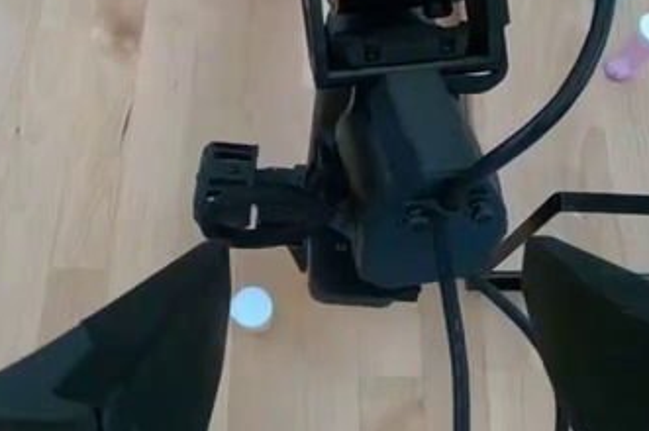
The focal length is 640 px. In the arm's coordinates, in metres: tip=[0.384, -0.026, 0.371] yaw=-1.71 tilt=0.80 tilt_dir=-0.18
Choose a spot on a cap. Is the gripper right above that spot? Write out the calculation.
Cap: pixel (251, 302)
Where the gripper would land: (315, 411)
Offset right in the image ≈ -0.044 m
Offset up in the image ≈ 0.063 m
Image right, in the arm's axes = (cos(yaw), sin(yaw)) = (cos(-1.71), sin(-1.71)) = (-0.139, -0.990)
Image up, in the arm's axes = (-sin(yaw), cos(yaw)) = (0.990, -0.139)
Move = offset right × image right + offset up × image up = -0.044 × (-0.139, -0.990) + 0.063 × (0.990, -0.139) = (0.068, 0.035) m
Target = tip + move = (0.384, -0.026) + (0.068, 0.035) = (0.452, 0.009) m
Length of the move = √(0.068² + 0.035²) = 0.076 m
Lined up (within 0.02 m)? 0.076 ≥ 0.02, so no
